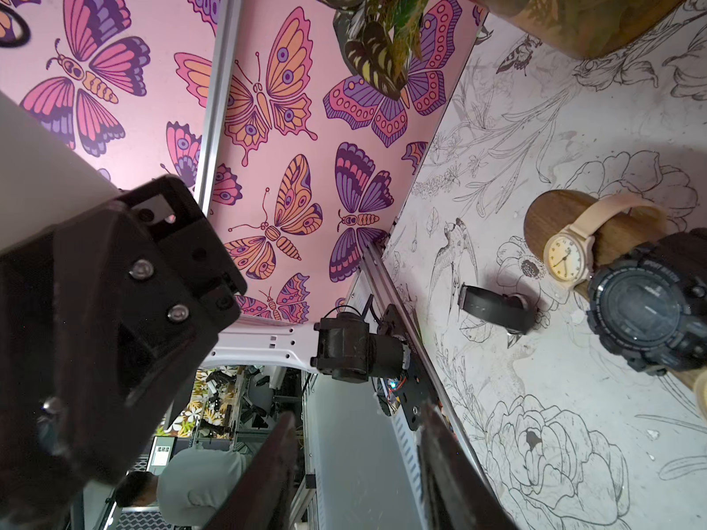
What's the depth to pixel (x=150, y=74) (cm)?
=> roughly 51.0cm
closest to cam between pixel (x=65, y=491) and pixel (x=327, y=19)?
=> pixel (x=65, y=491)
Which is nearest the camera out of pixel (x=696, y=321) and pixel (x=240, y=38)?
=> pixel (x=696, y=321)
Compute the depth of pixel (x=650, y=134) in camera coordinates. [cm]
=> roughly 23.7cm
Pixel (x=327, y=19) from pixel (x=696, y=321), distance (cm)?
=> roughly 60.2cm
Say the depth of pixel (x=607, y=490). [cm]
=> roughly 22.2cm
